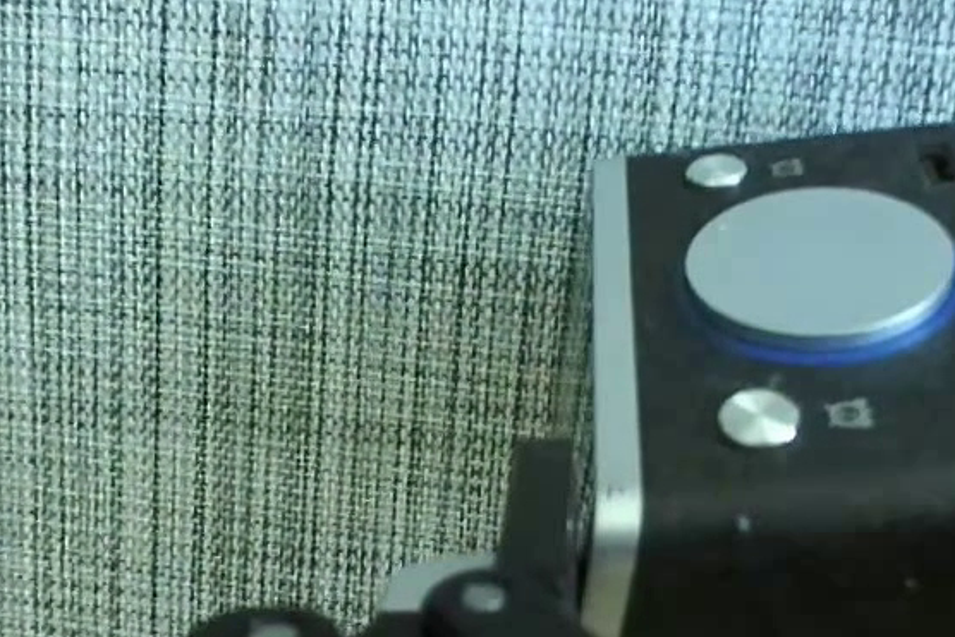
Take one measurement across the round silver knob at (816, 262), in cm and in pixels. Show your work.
True span ≈ 3.7 cm
Endpoints: (689, 248), (953, 278)
Span in the image = sqrt((953 - 689)^2 + (278 - 248)^2) = 266 px
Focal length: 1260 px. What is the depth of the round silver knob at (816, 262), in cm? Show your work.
Depth = focal length * true span / span in the image = 1260 * 3.7 / 266 = 17.5 cm
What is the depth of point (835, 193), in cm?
18.8
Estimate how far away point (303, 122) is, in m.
0.26
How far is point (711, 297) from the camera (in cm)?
17.2
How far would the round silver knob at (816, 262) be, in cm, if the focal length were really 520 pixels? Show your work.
Depth = focal length * true span / span in the image = 520 * 3.7 / 266 = 7.2 cm
